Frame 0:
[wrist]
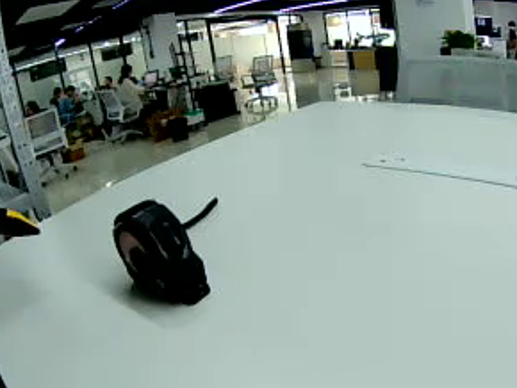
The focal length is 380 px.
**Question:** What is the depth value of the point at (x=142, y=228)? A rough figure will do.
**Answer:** 318 mm

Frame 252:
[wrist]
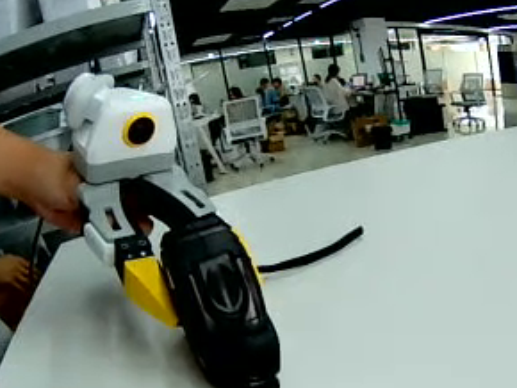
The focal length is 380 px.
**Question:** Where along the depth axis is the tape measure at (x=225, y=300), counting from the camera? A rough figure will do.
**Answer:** 187 mm

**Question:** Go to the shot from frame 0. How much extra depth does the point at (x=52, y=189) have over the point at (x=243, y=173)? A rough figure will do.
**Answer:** 2855 mm

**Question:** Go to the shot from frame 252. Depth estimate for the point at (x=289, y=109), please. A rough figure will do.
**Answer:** 5336 mm

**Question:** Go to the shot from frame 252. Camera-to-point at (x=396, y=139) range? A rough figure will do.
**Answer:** 4173 mm

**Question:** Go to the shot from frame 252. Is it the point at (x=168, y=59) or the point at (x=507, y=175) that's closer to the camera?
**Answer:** the point at (x=507, y=175)

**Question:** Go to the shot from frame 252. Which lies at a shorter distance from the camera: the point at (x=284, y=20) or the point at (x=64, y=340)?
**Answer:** the point at (x=64, y=340)

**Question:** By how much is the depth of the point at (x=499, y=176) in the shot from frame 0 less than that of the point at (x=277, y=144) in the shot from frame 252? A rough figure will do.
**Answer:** 4178 mm

